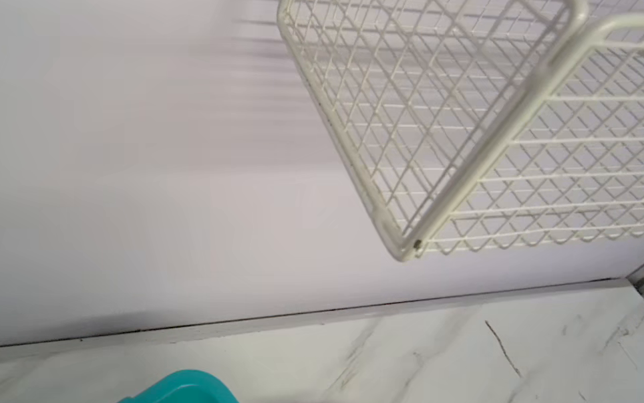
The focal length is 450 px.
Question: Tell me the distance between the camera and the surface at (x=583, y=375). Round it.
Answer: 61 centimeters

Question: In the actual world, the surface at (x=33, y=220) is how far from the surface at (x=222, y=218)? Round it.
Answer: 15 centimeters

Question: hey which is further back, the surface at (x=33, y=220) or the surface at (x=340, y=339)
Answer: the surface at (x=340, y=339)

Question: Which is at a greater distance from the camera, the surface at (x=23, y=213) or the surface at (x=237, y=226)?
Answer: the surface at (x=237, y=226)

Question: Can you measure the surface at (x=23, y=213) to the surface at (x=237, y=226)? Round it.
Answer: 18 centimeters

